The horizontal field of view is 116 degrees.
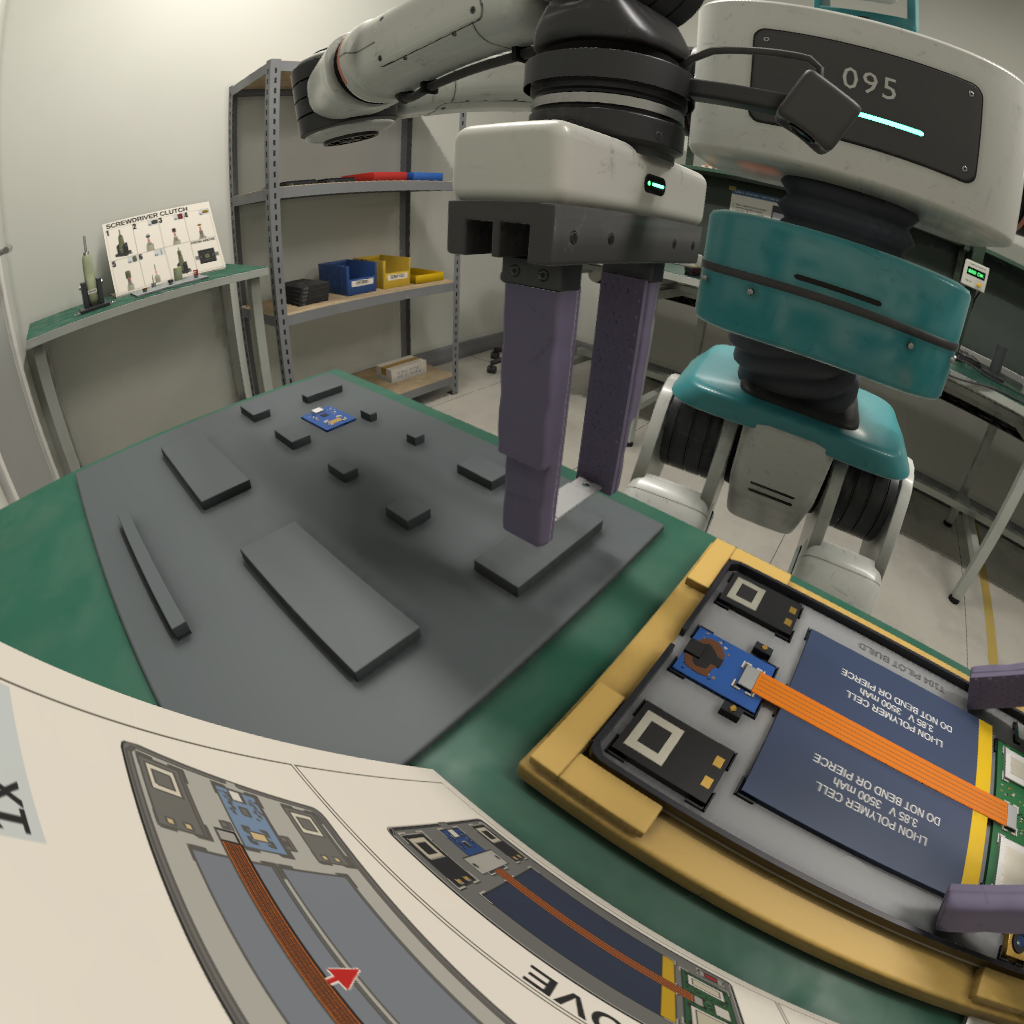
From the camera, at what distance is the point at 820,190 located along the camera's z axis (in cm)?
33.9

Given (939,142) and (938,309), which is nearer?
(939,142)

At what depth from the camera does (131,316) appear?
1415 mm

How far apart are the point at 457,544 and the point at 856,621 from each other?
23.8 cm

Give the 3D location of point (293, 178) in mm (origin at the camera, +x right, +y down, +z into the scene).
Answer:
(-907, -1384, 1650)

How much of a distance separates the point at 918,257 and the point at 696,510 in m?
2.02

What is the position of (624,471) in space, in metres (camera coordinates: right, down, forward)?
(0.434, -0.156, 1.917)

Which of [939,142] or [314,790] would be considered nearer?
[314,790]

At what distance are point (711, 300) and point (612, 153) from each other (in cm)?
34.2

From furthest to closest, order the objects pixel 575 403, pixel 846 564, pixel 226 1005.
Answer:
pixel 575 403, pixel 846 564, pixel 226 1005

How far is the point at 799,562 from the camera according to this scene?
0.58m

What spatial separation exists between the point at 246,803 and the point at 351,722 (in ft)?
0.44

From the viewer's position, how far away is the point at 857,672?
0.678ft

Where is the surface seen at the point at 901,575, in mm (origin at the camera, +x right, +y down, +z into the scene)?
(1426, 233, 1464)

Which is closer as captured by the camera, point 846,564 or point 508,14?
point 508,14

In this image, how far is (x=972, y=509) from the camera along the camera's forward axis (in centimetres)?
146.1

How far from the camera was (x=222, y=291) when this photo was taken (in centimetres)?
161.7

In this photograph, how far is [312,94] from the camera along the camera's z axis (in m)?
0.27

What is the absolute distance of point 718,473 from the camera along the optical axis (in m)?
0.63

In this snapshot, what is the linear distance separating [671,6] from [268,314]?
184.4cm

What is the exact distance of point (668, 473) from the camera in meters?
1.93

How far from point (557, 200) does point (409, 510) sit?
8.44 inches

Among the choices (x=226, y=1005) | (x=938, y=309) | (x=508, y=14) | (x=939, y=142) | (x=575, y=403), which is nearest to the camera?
(x=226, y=1005)
